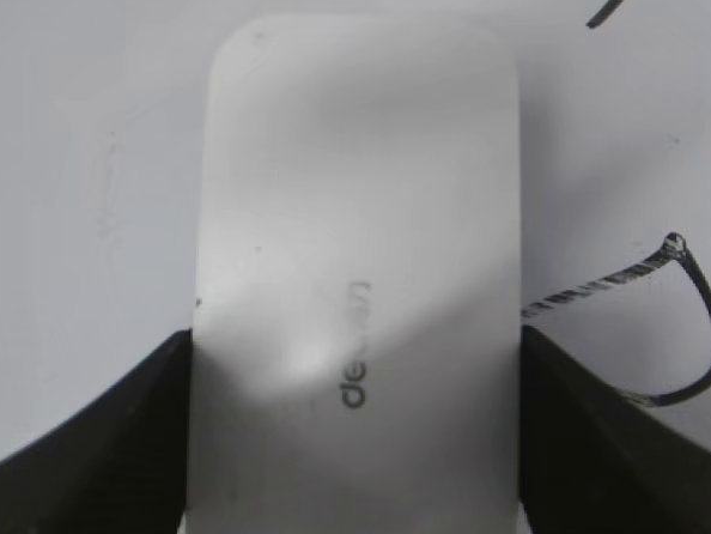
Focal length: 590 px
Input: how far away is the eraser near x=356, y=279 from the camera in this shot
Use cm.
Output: about 10.4 cm
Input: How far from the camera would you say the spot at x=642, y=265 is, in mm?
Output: about 158 mm
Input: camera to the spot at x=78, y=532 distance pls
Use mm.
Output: about 67 mm
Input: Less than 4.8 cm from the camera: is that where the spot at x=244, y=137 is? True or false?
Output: false
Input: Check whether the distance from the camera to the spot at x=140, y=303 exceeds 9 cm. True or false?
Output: true
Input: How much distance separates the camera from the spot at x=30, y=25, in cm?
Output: about 15.9 cm
